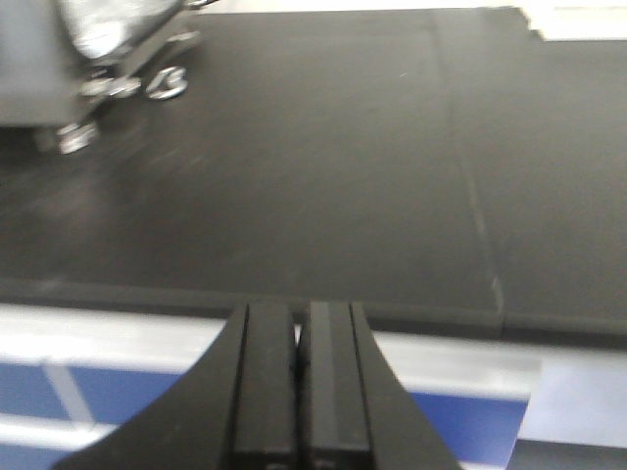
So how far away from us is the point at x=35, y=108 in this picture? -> 18.4 inches
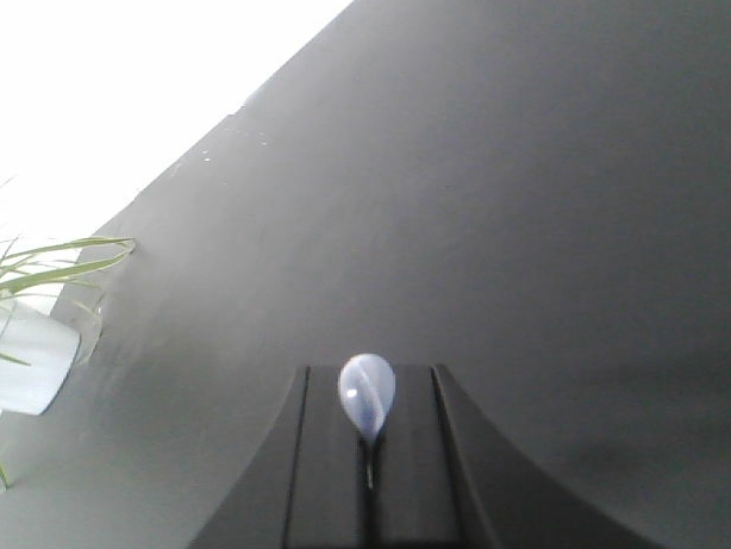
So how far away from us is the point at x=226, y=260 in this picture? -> 23.5 inches
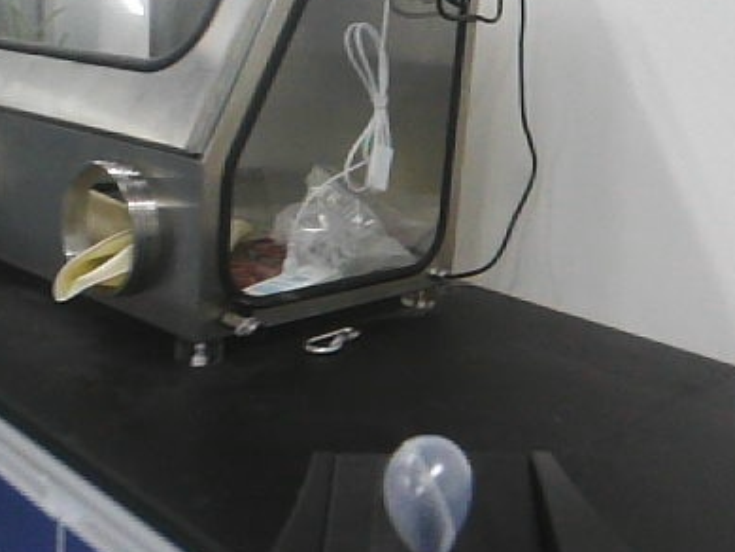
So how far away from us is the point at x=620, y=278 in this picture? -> 49.4 inches
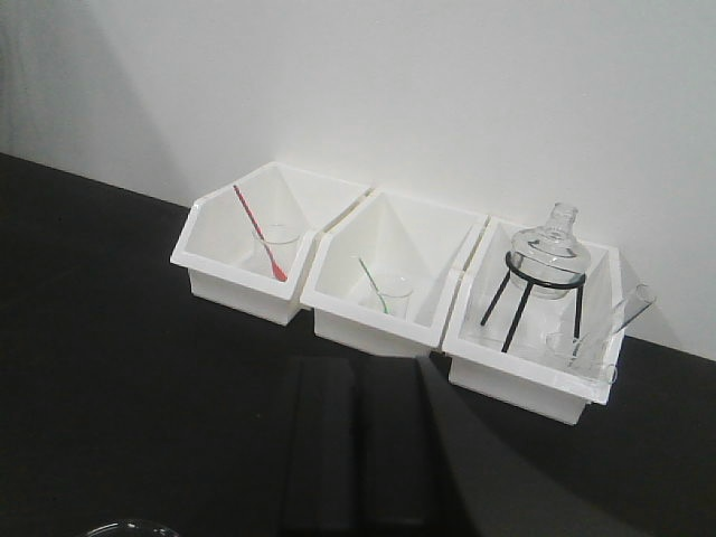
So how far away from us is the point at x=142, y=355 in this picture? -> 21.8 inches
